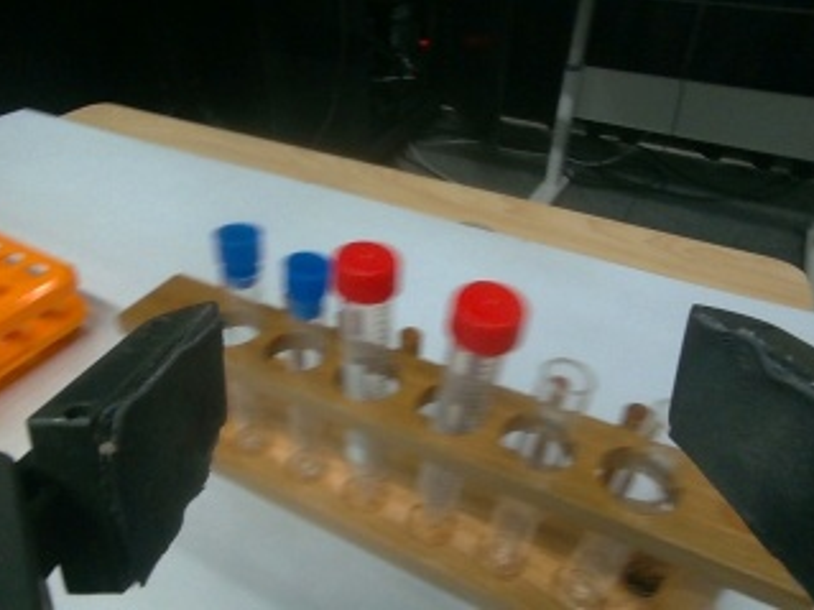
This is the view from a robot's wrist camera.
Operator: If a cover slid in from the right edge of the image, would the red cap at <488, 310> be hidden after or before the blue cap at <304, 264>?
Robot: before
Operator: If the red cap at <488, 310> drifted to the left in the image, would it gain clearance from the blue cap at <304, 264>?
Robot: no
Operator: If you ran np.flipud on the photo, which side would the wooden rack at <703, 555> appear on, right or left?
Robot: right
